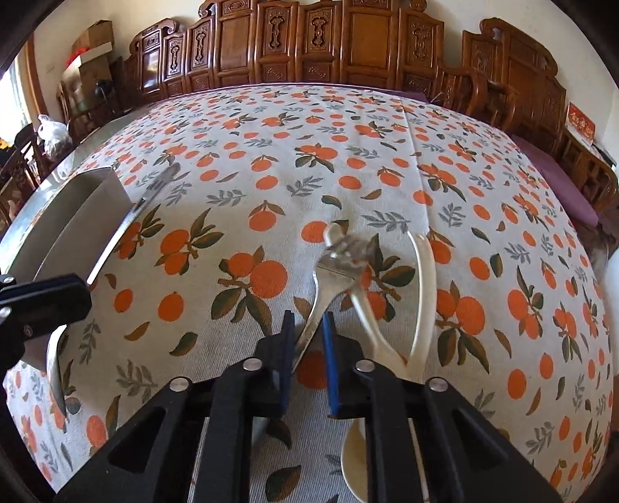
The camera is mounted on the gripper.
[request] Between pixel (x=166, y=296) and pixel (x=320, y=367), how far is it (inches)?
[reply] 4.4
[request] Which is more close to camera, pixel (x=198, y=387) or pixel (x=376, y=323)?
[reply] pixel (x=198, y=387)
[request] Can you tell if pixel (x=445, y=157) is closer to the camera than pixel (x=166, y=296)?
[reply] no
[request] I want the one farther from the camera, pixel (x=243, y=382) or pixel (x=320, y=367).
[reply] pixel (x=320, y=367)
